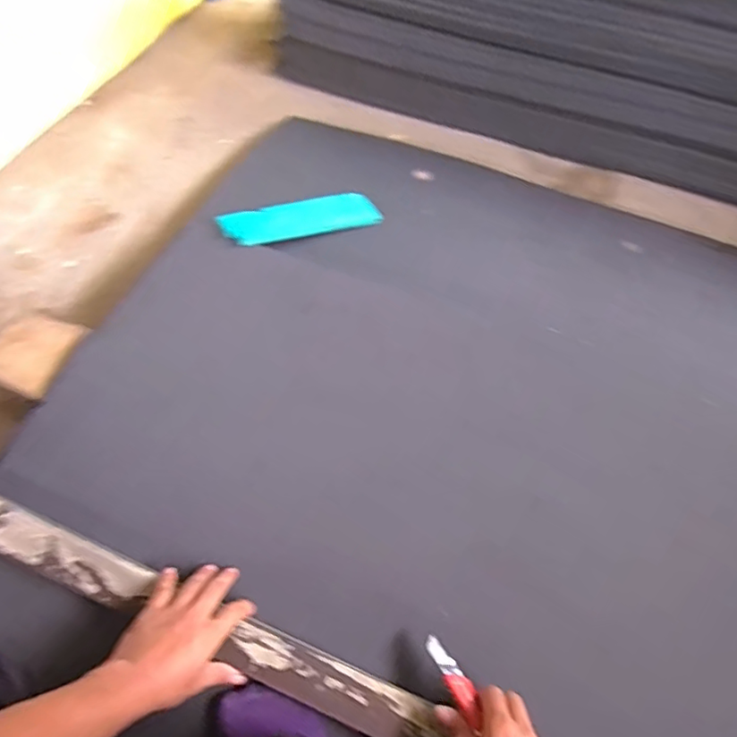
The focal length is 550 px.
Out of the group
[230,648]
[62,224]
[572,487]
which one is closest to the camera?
[230,648]

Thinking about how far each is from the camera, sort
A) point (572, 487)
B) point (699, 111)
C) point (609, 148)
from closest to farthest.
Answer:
1. point (572, 487)
2. point (699, 111)
3. point (609, 148)

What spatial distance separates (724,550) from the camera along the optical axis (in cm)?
84.2

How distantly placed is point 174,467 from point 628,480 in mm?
750

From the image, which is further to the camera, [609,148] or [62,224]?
[609,148]

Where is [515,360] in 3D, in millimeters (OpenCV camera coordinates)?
(265, -15, 993)

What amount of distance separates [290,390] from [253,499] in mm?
197

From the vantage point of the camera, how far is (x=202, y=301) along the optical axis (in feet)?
2.78

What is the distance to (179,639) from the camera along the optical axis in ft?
1.83

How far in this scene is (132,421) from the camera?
2.674 feet

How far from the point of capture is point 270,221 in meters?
0.96

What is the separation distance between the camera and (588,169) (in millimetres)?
1219

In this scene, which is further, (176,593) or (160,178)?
(160,178)

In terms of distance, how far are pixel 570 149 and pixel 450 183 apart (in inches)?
21.98

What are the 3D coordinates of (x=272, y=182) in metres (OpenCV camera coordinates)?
(-0.178, -0.344, 1.021)

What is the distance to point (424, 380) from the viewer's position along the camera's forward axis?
1001 millimetres

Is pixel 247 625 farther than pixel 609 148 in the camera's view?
No

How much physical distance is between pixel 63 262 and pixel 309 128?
0.55m

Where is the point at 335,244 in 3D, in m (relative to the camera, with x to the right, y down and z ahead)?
(-0.057, -0.216, 0.962)

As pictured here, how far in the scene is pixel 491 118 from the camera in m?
1.48

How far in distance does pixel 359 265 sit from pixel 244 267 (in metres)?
0.20

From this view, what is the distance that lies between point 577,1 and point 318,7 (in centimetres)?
58.1

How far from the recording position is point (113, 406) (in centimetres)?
79.5
